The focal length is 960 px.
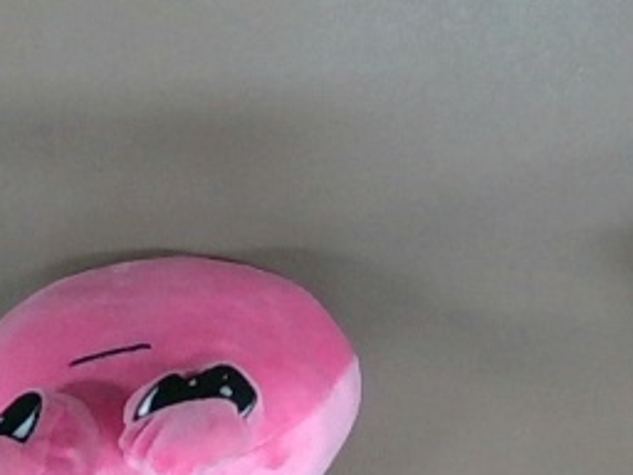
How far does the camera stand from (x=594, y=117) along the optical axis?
503mm

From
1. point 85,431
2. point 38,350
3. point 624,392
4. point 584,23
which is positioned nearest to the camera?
point 85,431

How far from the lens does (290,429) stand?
1.339 ft

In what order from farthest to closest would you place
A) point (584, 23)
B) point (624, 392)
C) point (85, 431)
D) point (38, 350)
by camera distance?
point (624, 392) > point (584, 23) > point (38, 350) > point (85, 431)

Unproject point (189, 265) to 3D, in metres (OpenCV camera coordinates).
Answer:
(-0.060, 0.014, 0.461)

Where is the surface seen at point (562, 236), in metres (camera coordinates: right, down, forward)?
(0.134, 0.000, 0.516)

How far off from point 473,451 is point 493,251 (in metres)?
0.117

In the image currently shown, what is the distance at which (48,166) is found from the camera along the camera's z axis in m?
0.513

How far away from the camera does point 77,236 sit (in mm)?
519

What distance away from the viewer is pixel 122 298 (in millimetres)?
420

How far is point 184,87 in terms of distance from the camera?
0.504 meters

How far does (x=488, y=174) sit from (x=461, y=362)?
106mm

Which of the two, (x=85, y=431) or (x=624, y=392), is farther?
(x=624, y=392)

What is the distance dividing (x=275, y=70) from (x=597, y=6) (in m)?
0.170

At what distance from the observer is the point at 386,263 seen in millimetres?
520

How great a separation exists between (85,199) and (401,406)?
20.7 centimetres

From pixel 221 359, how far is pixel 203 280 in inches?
2.33

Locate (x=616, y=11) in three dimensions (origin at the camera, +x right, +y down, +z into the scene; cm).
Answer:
(15.6, -11.7, 49.3)

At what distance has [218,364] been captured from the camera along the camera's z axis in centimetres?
37.7

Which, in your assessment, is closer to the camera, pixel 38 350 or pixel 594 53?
pixel 38 350

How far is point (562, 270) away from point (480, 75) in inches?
4.55

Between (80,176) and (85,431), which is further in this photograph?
(80,176)

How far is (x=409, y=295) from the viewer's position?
0.523m
